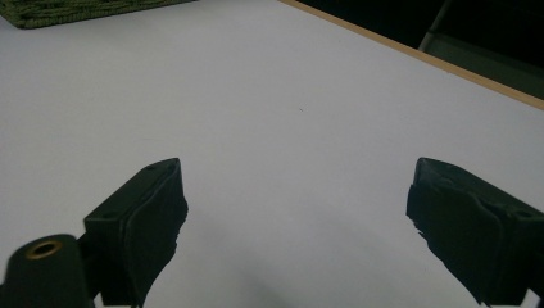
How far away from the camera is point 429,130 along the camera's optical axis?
253 mm

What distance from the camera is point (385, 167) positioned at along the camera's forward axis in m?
0.207

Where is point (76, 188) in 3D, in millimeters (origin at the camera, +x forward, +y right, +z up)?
(153, -108, -18)

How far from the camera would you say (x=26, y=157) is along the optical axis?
0.533ft

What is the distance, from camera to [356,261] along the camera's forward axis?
0.149 metres

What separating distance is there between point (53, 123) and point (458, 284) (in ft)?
0.870

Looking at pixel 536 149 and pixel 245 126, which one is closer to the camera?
pixel 245 126

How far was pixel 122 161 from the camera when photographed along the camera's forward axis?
0.172 m

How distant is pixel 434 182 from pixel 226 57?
0.251 m

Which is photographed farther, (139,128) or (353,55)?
(353,55)

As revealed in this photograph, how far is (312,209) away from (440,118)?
0.187 meters

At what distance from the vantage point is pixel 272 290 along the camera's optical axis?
13.2 centimetres

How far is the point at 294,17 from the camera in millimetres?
411

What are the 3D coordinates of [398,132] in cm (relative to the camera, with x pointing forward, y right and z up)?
(24.1, 11.1, 1.9)

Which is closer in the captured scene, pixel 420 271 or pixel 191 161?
pixel 420 271

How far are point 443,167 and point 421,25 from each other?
5.250 feet

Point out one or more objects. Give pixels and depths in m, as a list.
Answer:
- basket (66, 14): 0.283 m

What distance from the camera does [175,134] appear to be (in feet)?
0.644
